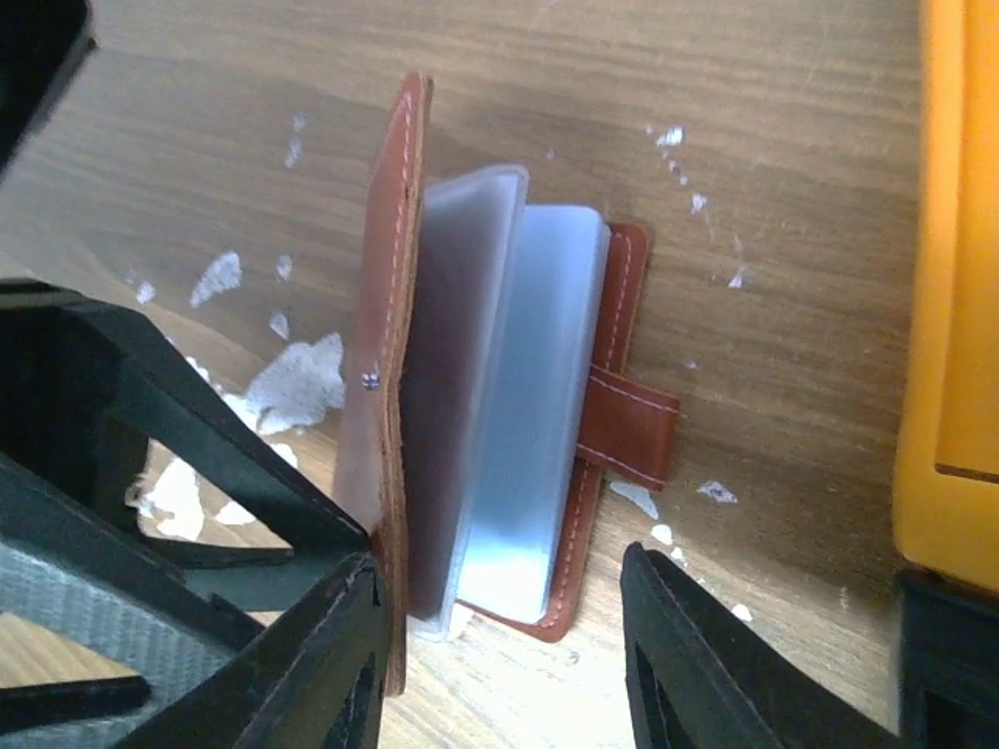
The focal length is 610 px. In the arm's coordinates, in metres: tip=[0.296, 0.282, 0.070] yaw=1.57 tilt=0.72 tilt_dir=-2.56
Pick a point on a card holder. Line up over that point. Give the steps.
Card holder: at (428, 472)
Spot straight below the gripper: (611, 537)
Offset right in the image ≈ -0.021 m
Offset up in the image ≈ 0.018 m
Image right, in the arm's axes = (cos(yaw), sin(yaw)) = (cos(1.57), sin(1.57)) = (0.001, 1.000)
Image up, in the arm's axes = (-sin(yaw), cos(yaw)) = (-1.000, 0.001)
Move = offset right × image right + offset up × image up = -0.021 × (0.001, 1.000) + 0.018 × (-1.000, 0.001) = (-0.018, -0.021) m
Target = tip + move = (0.296, 0.282) + (-0.018, -0.021) = (0.278, 0.261) m
Length of the move = √((-0.018)² + (-0.021)²) = 0.028 m
Lined up to begin with (within 0.02 m)? 0.028 ≥ 0.02, so no
